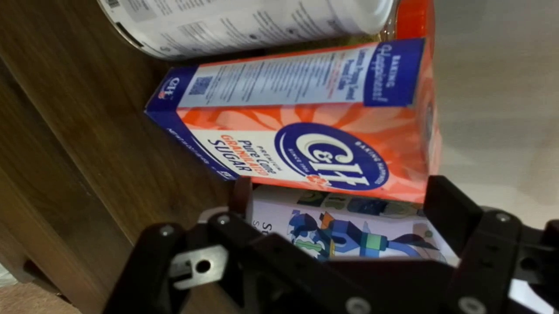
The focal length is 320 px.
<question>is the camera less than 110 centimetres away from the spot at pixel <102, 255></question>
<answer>yes</answer>
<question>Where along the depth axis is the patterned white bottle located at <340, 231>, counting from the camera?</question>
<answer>22.9 centimetres</answer>
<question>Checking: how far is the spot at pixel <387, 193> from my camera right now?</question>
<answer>18.7 centimetres</answer>
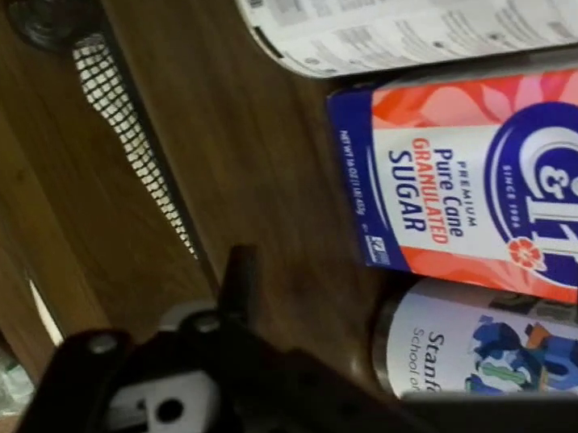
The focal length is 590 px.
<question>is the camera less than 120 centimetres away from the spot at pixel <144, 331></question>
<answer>yes</answer>
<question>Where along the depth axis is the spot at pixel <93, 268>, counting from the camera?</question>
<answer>61.7 centimetres</answer>
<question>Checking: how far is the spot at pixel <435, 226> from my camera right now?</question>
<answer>27.4 centimetres</answer>
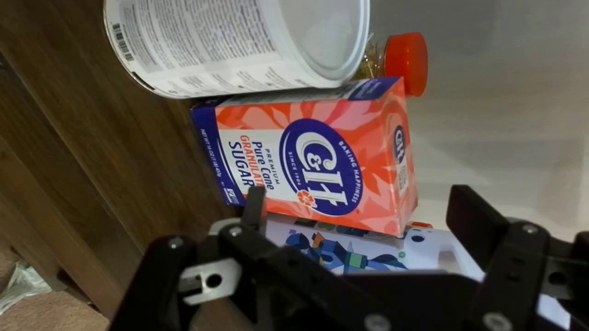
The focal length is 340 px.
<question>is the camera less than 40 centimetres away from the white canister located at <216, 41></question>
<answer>yes</answer>
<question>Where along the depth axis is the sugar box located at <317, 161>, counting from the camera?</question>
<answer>22.6 centimetres</answer>
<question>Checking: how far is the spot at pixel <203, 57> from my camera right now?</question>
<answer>18.9 centimetres</answer>
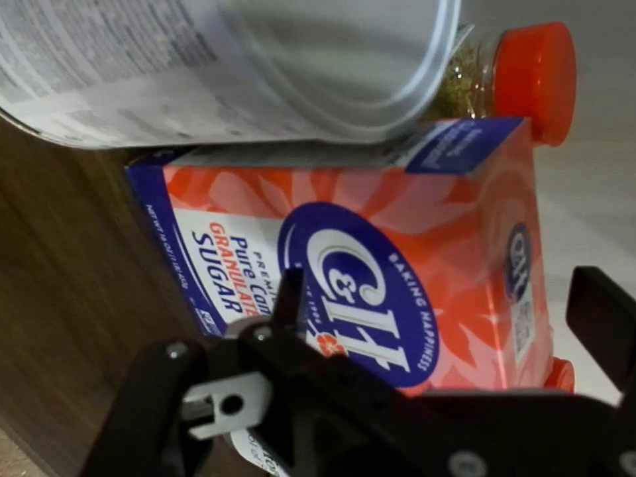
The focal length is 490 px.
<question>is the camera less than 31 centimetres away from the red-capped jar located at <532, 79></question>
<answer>yes</answer>
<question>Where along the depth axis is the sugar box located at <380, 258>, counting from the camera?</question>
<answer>14.4 centimetres</answer>
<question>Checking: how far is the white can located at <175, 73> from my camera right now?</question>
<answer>10.8 centimetres</answer>
